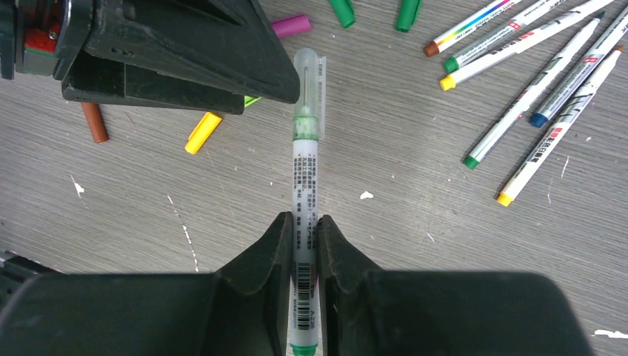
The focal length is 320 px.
<question>How far is the surface at (393, 36) from where the picture was taken? (in inches) A rough figure will do. Just the number.</question>
<answer>10</answer>
<question>Find the depth of the surface at (318, 112). (in inches) A rough figure will do. Just the number.</question>
<answer>5</answer>
<question>Please verify whether the lens is less than 6 inches from the surface at (152, 121).</question>
<answer>No</answer>
